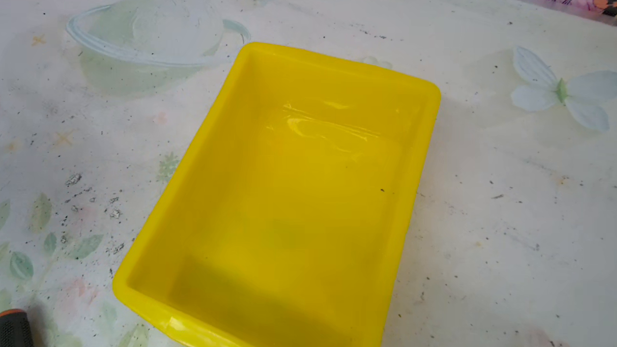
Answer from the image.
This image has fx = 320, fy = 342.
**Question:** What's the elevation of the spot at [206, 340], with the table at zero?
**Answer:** It's 7.7 cm up.

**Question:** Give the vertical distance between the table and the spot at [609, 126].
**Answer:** Its height is 0.0 cm.

